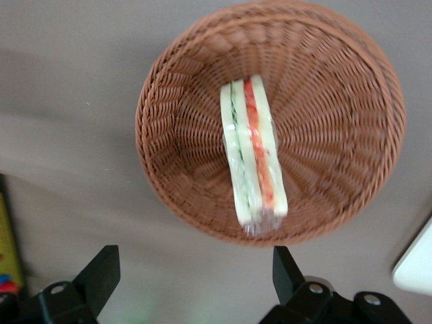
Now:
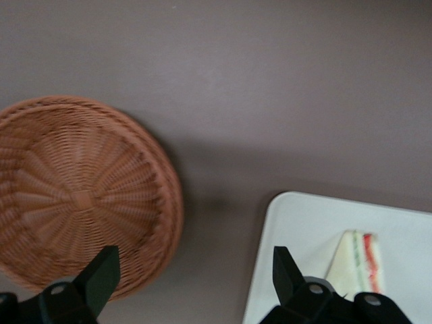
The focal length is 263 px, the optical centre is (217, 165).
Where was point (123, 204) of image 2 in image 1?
[303, 145]
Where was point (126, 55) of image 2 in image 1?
out of view
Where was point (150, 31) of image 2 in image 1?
out of view
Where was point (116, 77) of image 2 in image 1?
out of view
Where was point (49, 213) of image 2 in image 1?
[215, 150]
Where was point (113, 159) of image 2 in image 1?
[304, 91]
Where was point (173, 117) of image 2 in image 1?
[395, 36]
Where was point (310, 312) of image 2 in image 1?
on the gripper
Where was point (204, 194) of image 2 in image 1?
hidden
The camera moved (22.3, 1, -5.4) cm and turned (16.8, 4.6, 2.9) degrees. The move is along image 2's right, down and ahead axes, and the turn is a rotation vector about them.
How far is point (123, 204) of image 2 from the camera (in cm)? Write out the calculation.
Same point in image 1: (303, 145)
Lens distortion: small
Without the rotation = (303, 145) rotated by (-16.8, -4.6, -2.9) degrees = (282, 219)
Disparity in x = 282 − 123 = 159 px
Pixels from centre = 282 − 217 = 65 px
Depth = (focal length × move right − pixels from centre × move ahead) ÷ disparity = (263 × 22.3 − 65 × (-5.4)) ÷ 159 = (5864.9 − (-351)) ÷ 159 = 6215.9 ÷ 159 = 39.1 cm
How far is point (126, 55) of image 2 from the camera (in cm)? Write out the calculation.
Same point in image 1: out of view, so can't triangulate
Depth ≈ 35.8 cm
